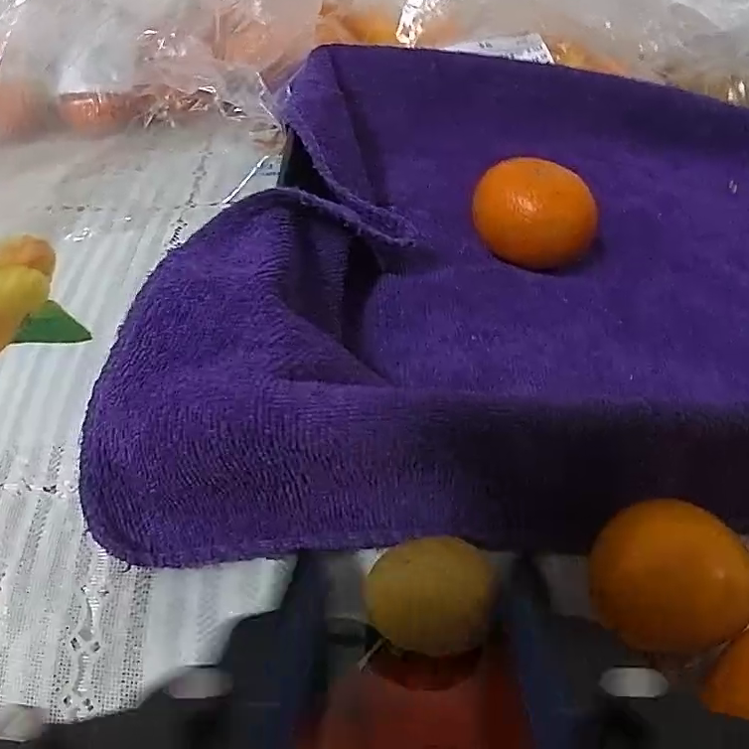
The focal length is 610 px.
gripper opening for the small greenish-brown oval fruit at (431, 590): 24 mm
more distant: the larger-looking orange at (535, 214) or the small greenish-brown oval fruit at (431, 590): the larger-looking orange
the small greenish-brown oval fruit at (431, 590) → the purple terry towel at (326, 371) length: 47 mm
